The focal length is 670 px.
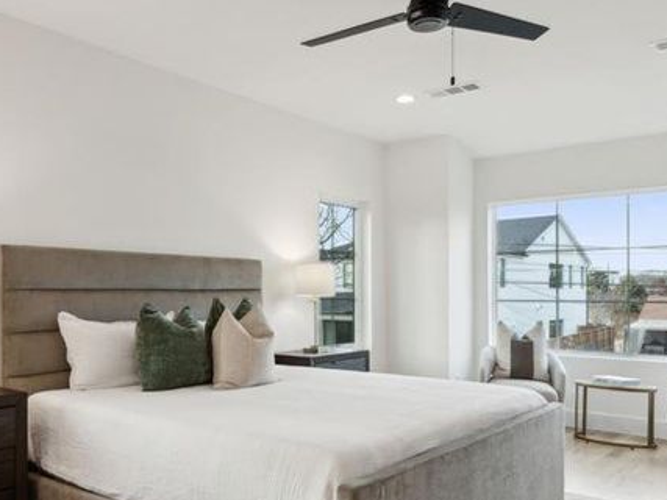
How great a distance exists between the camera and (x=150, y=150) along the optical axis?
4381mm

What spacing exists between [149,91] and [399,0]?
5.78ft

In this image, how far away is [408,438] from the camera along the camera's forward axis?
2560 millimetres

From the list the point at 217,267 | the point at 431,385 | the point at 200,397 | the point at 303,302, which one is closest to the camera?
the point at 200,397

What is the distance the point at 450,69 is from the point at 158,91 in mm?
1958

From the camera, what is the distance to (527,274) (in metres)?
7.14

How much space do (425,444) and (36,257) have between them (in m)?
2.28

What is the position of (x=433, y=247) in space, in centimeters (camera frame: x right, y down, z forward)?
(92, -1, 657)

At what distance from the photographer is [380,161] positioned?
6836mm

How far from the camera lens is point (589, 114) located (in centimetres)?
577

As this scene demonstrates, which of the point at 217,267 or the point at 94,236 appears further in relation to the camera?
the point at 217,267

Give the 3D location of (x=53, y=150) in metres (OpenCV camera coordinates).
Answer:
(-1.63, -0.58, 3.75)

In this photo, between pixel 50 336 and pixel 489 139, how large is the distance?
14.9 feet

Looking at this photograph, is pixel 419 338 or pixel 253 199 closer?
pixel 253 199

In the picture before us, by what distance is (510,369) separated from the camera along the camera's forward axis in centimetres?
603

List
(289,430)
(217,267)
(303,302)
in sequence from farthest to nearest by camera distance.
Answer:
1. (303,302)
2. (217,267)
3. (289,430)

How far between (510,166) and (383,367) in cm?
242

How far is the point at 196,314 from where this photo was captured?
14.8 ft

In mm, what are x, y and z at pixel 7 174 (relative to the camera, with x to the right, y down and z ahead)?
(-1794, -416, 3497)

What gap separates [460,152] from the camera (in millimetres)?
6817

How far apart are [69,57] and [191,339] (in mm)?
1845

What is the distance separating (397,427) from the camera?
104 inches

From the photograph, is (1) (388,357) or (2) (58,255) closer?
(2) (58,255)
